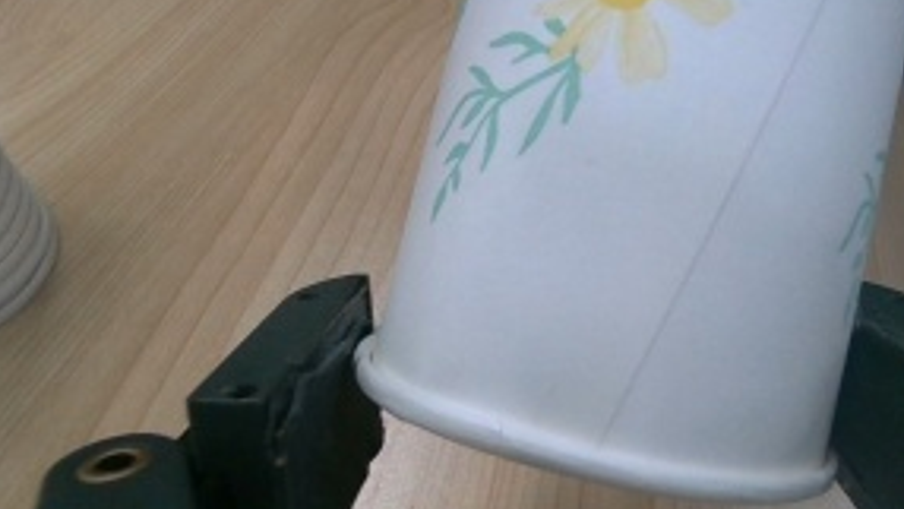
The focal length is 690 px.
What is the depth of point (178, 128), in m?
0.242
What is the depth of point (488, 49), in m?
0.071
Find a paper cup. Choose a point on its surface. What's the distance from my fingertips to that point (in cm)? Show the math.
Where the fingertips would meet: pixel (614, 344), depth ~ 11.2 cm
Paper cup: pixel (643, 238), depth ~ 6.6 cm
Ahead = object depth - fingertip depth = 6.6 - 11.2 = -4.6 cm
Right of the fingertips ~ -0.1 cm
Down from the fingertips ~ -1.1 cm
Distance = sqrt(ahead**2 + right**2 + down**2) = sqrt((-4.6)**2 + (-0.1)**2 + (-1.1)**2) = 4.7 cm
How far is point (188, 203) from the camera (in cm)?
22.0
